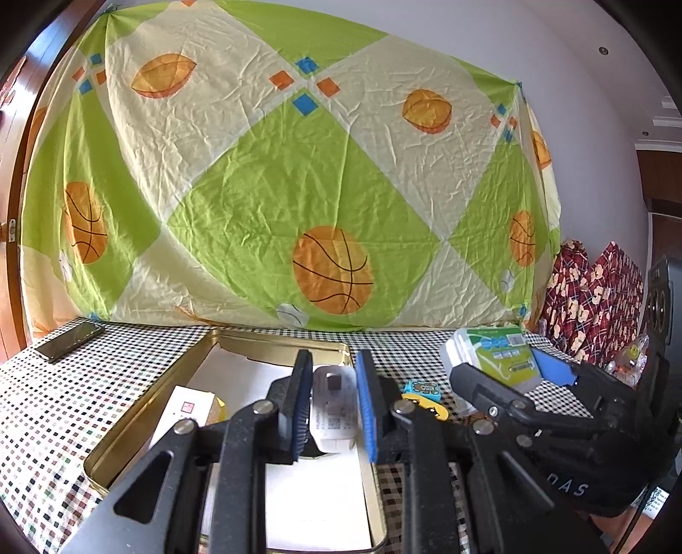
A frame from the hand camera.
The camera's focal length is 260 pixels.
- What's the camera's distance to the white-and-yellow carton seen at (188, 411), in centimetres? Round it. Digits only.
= 17
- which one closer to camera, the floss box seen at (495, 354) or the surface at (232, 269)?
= floss box seen at (495, 354)
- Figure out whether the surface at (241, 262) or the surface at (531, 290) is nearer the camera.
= surface at (241, 262)
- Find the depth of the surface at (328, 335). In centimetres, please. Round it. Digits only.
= 50
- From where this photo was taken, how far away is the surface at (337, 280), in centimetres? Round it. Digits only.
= 47
